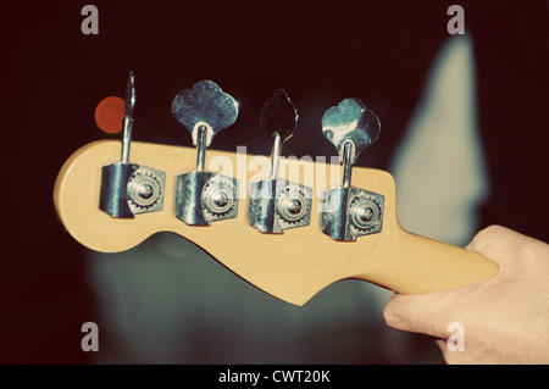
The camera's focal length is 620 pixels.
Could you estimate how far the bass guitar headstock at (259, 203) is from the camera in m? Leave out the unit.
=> 0.333
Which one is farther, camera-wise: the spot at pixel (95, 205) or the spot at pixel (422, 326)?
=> spot at pixel (422, 326)
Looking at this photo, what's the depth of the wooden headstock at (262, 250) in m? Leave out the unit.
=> 0.352
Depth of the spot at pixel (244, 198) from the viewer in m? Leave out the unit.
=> 0.341
